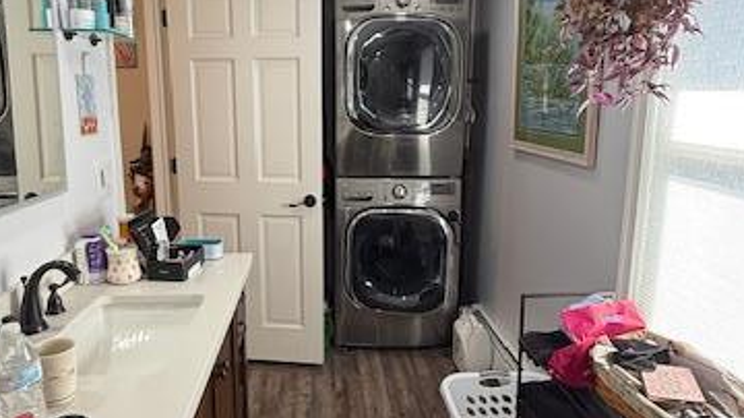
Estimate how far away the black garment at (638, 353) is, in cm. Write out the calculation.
Opposite edges: (612, 357), (672, 352)
Physical size ≈ 14.9 cm
Size in the image = √((672 − 612)² + (357 − 352)²) = 60 px
Focal length ≈ 540 px
Depth = focal length × physical size / size in the image = 540 × 14.9 / 60 = 134.1 cm
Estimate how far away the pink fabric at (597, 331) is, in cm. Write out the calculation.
Opposite edges: (550, 374), (632, 300)
Physical size ≈ 29.9 cm
Size in the image = √((632 − 550)² + (374 − 300)²) = 110 px
Depth = focal length × physical size / size in the image = 540 × 29.9 / 110 = 146.8 cm
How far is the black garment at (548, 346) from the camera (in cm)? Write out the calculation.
Opposite edges: (521, 345), (569, 345)
Physical size ≈ 14.2 cm
Size in the image = 569 − 521 = 48 px
Depth = focal length × physical size / size in the image = 540 × 14.2 / 48 = 159.8 cm
